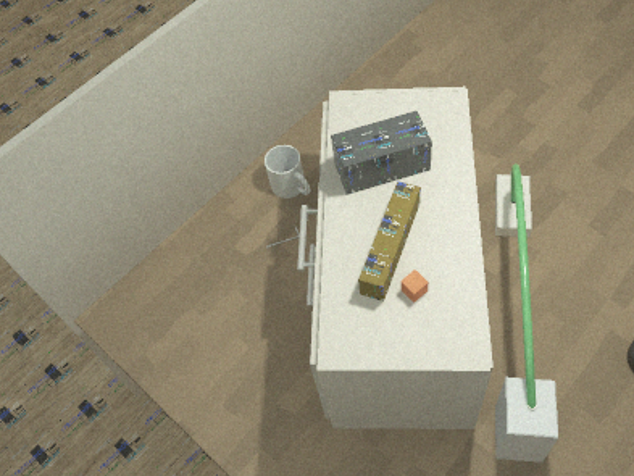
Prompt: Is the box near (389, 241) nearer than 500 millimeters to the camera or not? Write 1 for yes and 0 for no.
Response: 0

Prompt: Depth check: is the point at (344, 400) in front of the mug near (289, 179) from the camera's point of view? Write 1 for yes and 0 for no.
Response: 1

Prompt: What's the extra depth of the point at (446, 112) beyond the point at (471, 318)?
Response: 195 millimeters.

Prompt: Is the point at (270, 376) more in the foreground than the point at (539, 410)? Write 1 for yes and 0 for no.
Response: 0

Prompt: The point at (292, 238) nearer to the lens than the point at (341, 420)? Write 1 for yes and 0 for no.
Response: 0

